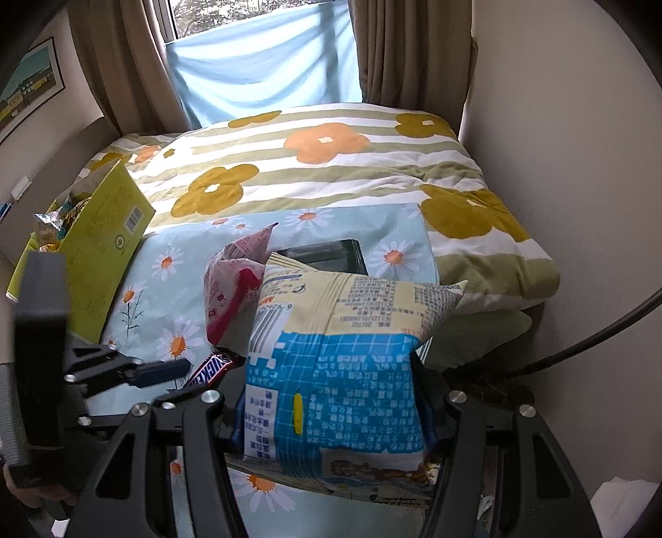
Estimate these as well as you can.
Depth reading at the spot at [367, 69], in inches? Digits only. 33.2
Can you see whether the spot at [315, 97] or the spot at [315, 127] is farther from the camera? spot at [315, 97]
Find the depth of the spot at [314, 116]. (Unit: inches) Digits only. 34.0
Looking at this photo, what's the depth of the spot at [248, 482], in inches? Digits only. 5.9
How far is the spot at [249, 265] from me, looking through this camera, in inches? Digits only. 8.8
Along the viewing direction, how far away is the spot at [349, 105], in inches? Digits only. 35.6
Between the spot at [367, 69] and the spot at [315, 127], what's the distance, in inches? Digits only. 17.9
